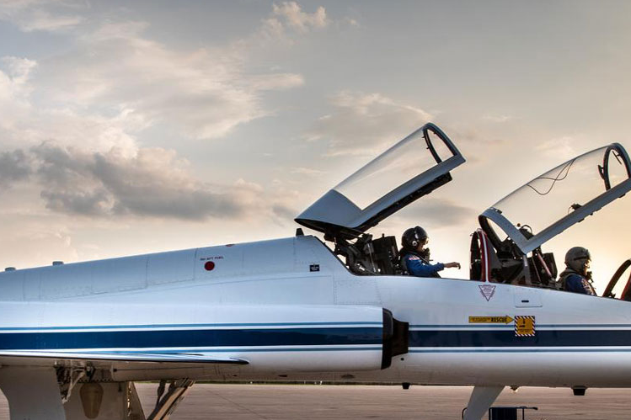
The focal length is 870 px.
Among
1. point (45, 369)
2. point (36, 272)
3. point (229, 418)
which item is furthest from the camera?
point (229, 418)

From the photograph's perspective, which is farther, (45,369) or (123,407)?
(123,407)

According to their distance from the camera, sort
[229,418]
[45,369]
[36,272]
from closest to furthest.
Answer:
[45,369] < [36,272] < [229,418]

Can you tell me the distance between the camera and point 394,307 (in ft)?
31.8

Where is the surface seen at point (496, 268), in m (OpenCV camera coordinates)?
(2.14, 0.70, 10.23)

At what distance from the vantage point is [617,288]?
10167 millimetres

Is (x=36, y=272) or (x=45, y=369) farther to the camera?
(x=36, y=272)

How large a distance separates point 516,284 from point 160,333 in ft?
13.5

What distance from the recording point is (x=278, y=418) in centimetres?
2347

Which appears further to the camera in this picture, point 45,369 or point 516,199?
point 516,199

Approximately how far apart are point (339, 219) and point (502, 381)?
2.65 metres

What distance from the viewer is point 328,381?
9459 millimetres

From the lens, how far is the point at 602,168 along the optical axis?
11.0 metres

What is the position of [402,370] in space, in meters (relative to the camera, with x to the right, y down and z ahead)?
(0.97, 1.79, 9.58)

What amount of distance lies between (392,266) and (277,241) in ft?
4.49

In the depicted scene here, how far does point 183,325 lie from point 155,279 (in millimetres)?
793

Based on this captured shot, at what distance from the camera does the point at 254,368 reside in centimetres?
943

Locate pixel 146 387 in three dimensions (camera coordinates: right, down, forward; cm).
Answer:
(-915, 964, 4674)

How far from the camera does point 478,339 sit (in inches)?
380

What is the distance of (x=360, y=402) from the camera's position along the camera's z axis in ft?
110

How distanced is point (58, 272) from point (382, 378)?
4.06 meters

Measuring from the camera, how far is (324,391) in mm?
48765

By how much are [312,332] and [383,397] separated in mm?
30328
